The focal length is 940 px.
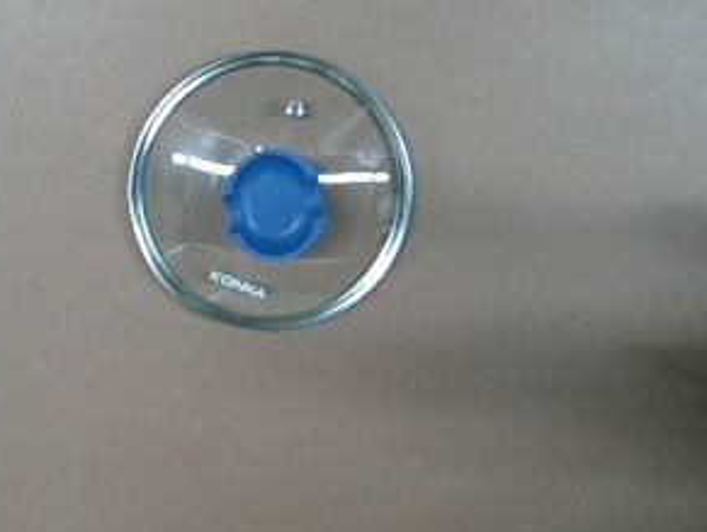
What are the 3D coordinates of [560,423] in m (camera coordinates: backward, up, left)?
(-0.635, -0.101, -0.130)

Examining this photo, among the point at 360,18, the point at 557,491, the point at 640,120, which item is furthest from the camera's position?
the point at 557,491

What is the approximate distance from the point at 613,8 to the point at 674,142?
0.091 meters

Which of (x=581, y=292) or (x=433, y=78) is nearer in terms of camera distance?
(x=433, y=78)

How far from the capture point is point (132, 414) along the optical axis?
591mm

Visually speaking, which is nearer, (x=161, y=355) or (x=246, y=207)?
(x=246, y=207)

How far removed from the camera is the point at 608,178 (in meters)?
0.608

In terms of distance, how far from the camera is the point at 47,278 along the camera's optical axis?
567 millimetres

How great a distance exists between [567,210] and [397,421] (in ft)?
0.558

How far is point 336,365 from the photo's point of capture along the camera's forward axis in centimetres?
60.5

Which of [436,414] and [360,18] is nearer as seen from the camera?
[360,18]

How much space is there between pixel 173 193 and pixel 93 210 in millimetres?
51

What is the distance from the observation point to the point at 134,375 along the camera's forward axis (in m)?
0.587

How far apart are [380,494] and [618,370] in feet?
0.562

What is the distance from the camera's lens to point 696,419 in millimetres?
648

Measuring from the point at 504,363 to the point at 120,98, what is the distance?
0.961 ft

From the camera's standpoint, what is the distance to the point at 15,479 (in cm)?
58.8

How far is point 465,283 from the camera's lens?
60.7 cm

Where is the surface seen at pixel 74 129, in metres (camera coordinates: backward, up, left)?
(-0.553, 0.083, 0.170)

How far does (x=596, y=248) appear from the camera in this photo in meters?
0.616

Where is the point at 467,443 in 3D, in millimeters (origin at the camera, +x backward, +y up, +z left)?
(-628, -114, -71)

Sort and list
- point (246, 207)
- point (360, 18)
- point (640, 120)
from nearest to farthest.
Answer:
point (246, 207) < point (360, 18) < point (640, 120)

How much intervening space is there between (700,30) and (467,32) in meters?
0.141
